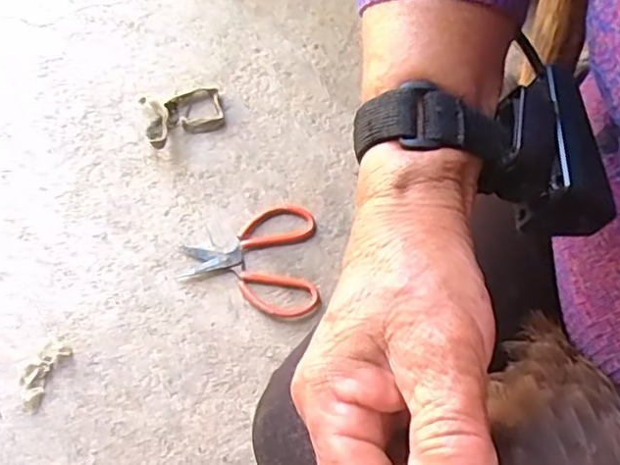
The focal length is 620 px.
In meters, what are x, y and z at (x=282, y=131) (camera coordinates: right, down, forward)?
(-0.037, -0.131, 0.800)

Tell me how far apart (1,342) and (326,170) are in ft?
1.450

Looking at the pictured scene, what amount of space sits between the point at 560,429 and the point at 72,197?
64.6cm

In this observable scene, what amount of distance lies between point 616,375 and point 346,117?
1.886ft

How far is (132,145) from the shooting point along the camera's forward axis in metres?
0.773

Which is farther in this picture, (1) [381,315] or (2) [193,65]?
(2) [193,65]

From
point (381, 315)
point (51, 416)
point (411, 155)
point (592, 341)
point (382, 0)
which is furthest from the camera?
point (51, 416)

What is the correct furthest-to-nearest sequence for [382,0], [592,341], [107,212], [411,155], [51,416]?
[107,212] → [51,416] → [592,341] → [382,0] → [411,155]

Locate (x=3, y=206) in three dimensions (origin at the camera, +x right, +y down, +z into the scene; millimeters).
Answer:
(-375, -32, 734)

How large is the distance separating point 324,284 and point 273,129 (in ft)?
0.700

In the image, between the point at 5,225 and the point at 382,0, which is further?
the point at 5,225

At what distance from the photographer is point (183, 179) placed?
0.769 metres

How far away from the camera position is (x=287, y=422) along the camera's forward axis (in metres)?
0.325

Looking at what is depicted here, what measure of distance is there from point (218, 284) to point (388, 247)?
1.757 ft

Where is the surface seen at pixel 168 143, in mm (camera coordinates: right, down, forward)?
(-179, -112, 767)

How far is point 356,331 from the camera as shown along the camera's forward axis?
0.208 meters

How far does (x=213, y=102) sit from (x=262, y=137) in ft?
0.257

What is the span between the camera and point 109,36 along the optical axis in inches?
31.98

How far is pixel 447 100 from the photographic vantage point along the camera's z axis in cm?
24.2

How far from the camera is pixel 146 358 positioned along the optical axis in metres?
0.706

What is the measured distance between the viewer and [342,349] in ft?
0.687

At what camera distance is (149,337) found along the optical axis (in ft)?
2.338
